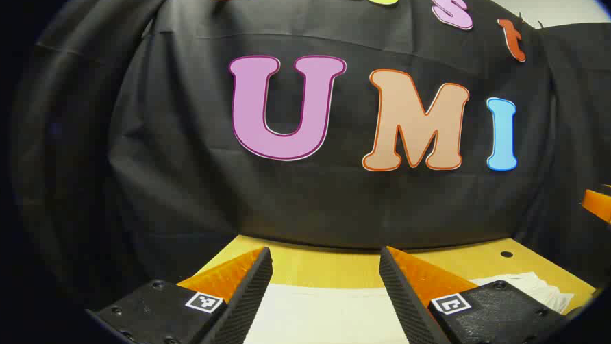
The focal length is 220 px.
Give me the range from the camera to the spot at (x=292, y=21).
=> 18.9 inches
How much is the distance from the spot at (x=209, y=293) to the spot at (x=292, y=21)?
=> 26.5 inches
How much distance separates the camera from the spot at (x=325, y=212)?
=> 23.3 inches
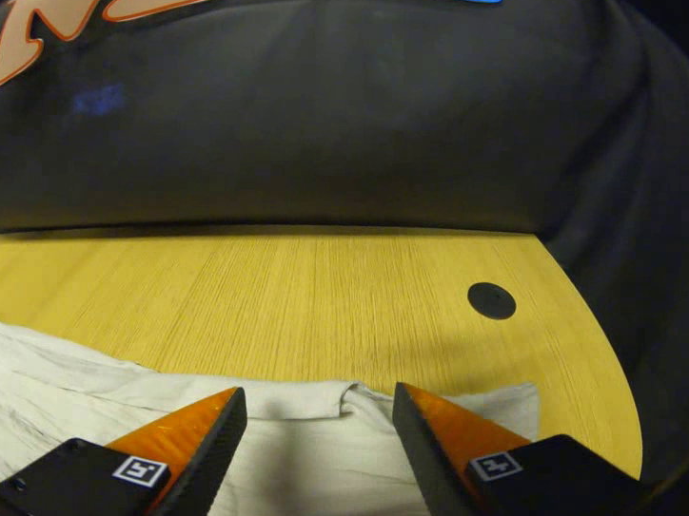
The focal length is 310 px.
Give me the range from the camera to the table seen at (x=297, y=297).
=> 11.8 inches
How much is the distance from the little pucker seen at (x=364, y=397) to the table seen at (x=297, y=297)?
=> 5.3 inches
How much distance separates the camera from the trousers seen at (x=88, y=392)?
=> 6.3 inches
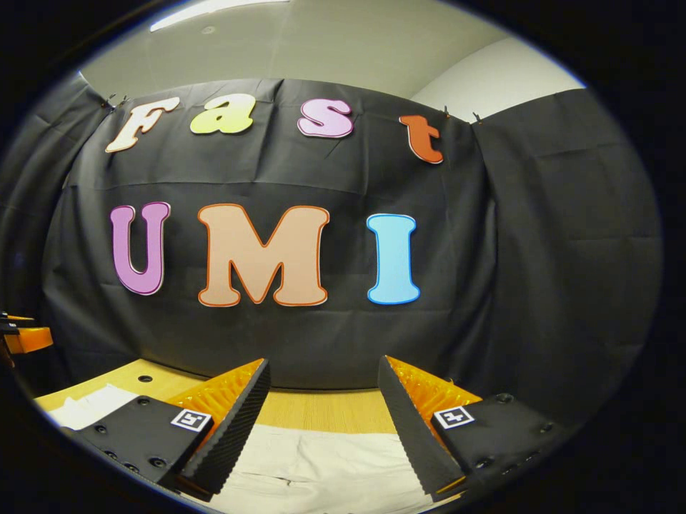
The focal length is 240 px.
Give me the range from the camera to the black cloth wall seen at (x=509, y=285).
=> 27.4 inches
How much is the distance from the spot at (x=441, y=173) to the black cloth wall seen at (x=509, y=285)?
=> 21.6 inches
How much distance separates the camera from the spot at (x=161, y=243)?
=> 19.6 inches
